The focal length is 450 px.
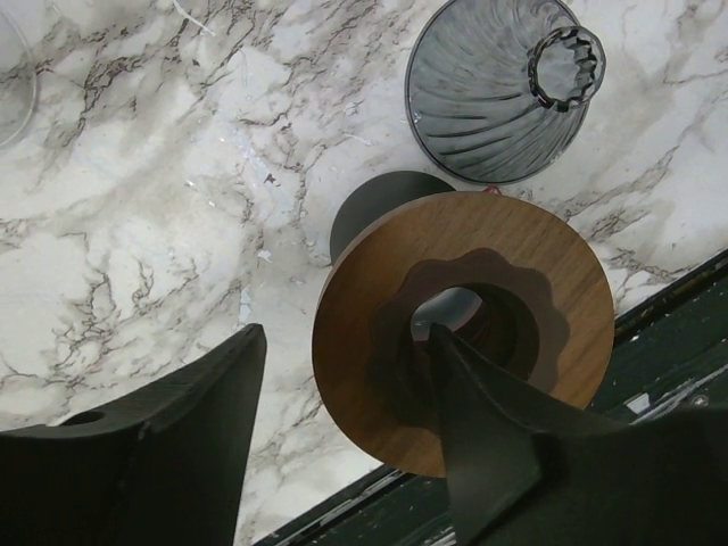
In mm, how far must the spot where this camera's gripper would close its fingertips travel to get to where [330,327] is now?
12

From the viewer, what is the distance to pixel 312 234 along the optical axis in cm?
27.6

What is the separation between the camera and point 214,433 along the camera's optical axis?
96mm

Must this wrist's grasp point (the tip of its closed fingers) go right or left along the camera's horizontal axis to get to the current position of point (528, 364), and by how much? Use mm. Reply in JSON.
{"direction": "right", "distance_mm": 61}

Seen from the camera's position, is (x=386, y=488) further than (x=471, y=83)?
Yes

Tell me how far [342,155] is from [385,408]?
0.165 meters

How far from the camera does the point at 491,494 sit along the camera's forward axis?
0.075 meters

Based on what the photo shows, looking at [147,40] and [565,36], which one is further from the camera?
[147,40]

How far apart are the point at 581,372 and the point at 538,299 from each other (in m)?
0.032

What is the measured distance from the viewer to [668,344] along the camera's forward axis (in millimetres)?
315

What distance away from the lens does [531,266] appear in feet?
0.452

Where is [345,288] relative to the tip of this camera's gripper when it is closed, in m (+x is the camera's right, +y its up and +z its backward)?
(0.000, 0.016, 0.013)

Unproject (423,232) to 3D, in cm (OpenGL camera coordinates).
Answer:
(1.6, 1.4, -13.2)

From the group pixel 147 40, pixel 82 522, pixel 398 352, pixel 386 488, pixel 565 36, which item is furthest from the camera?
pixel 386 488

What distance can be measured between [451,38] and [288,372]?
0.229 metres

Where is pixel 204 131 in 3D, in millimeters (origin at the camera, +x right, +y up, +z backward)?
(-94, 85, -255)

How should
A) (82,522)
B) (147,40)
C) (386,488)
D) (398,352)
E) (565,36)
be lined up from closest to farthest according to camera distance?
(82,522) → (398,352) → (565,36) → (147,40) → (386,488)

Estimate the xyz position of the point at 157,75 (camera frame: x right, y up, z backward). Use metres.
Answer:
(-0.116, 0.112, -0.244)

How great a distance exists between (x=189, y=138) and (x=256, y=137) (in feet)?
0.126

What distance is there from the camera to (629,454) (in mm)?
42

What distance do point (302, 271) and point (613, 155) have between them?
20.6cm

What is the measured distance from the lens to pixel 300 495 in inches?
13.21

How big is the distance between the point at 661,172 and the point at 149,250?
0.323m

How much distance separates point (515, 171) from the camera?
27.0 cm

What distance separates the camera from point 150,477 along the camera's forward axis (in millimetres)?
68

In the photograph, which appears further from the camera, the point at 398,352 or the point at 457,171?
the point at 457,171

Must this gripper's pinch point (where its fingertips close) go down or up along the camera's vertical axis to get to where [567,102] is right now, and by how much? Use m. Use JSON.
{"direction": "up", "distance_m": 0.092}
